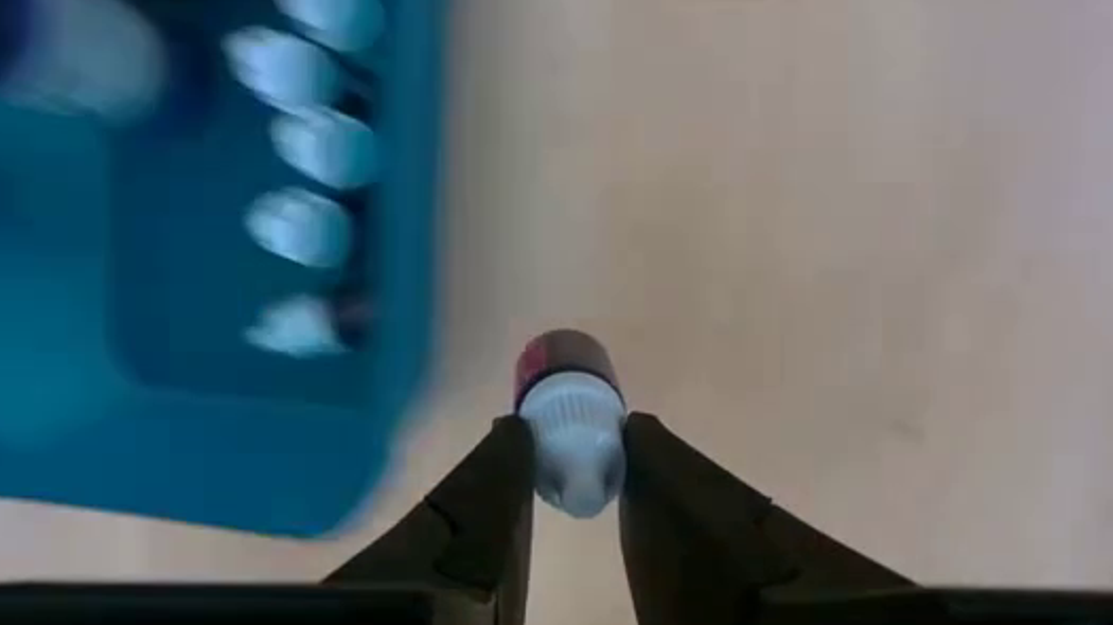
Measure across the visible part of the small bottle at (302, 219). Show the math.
Actual size ≈ 1.9 cm
Endpoints: (289, 260), (311, 194)
Size in pixels = sqrt((311 - 289)^2 + (260 - 194)^2) = 70 px
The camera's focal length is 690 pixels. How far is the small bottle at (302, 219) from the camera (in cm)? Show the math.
Distance from the camera = focal length * actual size / size in pixels = 690 * 1.9 / 70 = 18.7 cm
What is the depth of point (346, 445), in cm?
21.5
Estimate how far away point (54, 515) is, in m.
0.241
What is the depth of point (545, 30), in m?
0.197
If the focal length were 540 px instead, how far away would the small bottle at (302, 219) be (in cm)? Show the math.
Distance from the camera = focal length * actual size / size in pixels = 540 * 1.9 / 70 = 14.7 cm
